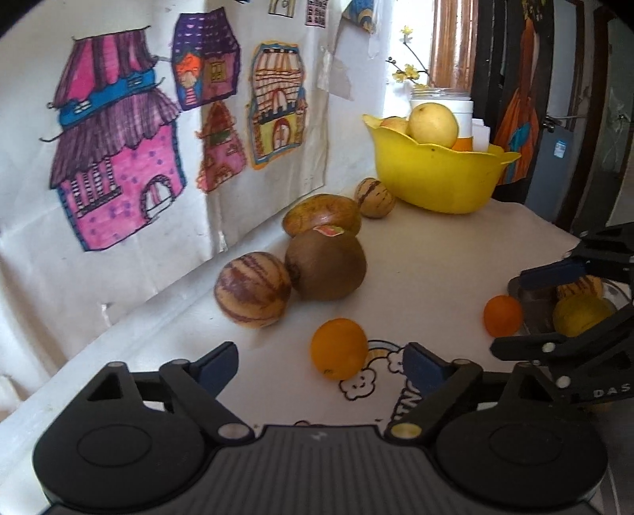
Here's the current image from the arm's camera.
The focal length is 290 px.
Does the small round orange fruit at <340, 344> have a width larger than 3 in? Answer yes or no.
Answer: No
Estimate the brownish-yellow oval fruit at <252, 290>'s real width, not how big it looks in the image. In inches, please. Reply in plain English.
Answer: It's about 1.9 in across.
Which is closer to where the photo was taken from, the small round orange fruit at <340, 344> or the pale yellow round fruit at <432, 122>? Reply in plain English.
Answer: The small round orange fruit is nearer.
